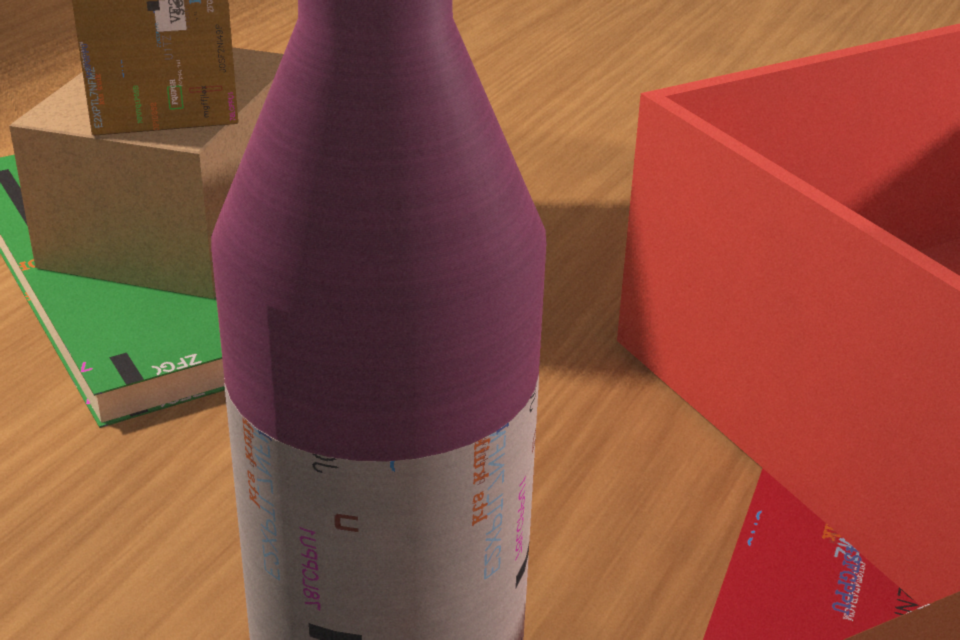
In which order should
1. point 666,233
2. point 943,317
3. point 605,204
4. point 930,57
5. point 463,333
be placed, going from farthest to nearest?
1. point 605,204
2. point 930,57
3. point 666,233
4. point 943,317
5. point 463,333

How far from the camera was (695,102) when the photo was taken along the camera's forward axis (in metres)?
0.543

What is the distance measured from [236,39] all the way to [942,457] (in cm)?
61.0

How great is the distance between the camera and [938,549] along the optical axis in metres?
0.449

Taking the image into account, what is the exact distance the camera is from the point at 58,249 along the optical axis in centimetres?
60.1

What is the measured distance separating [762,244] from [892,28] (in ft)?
1.733

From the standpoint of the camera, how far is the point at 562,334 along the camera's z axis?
0.607 m

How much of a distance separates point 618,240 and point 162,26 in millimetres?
256

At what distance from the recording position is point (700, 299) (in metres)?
0.534

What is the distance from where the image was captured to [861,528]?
0.482m

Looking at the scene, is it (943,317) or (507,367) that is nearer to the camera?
(507,367)

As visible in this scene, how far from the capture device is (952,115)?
0.630 metres

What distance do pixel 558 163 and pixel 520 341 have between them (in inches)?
18.49

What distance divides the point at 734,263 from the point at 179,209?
23.6 cm

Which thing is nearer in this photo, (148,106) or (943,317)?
(943,317)

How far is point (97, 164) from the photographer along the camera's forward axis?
1.870ft

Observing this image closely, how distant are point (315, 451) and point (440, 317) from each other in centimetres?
4.5

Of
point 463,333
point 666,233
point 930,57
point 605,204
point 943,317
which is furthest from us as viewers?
point 605,204

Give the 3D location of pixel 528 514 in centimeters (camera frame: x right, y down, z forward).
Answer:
(1.2, 4.9, 33.8)

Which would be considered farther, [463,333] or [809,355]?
[809,355]

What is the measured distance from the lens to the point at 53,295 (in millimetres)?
592

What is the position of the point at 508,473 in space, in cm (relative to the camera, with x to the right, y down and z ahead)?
(0.7, 3.6, 31.3)

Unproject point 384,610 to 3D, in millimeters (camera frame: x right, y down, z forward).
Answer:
(-23, 69, 316)
